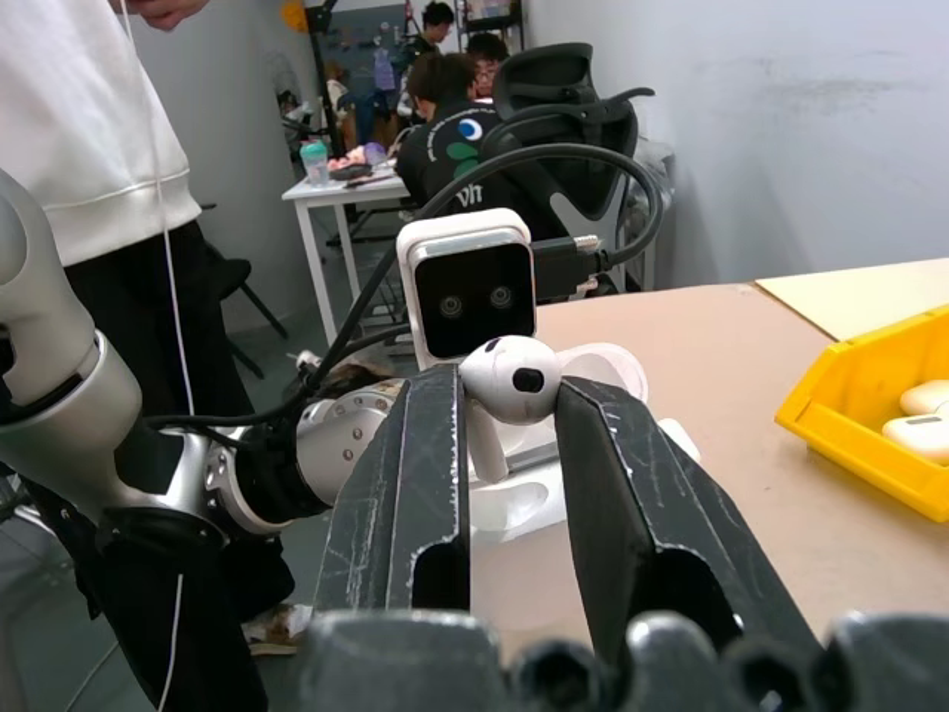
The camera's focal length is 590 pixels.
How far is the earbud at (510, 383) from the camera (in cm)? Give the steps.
Real span ≈ 1.5 cm
Edges: (510, 337), (510, 423)
Apparent span = 423 - 337 = 86 px
Distance from the camera = focal length × real span / apparent span = 590 × 1.5 / 86 = 10.3 cm
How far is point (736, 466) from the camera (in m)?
0.404
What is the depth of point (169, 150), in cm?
78.6
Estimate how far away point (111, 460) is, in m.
0.287
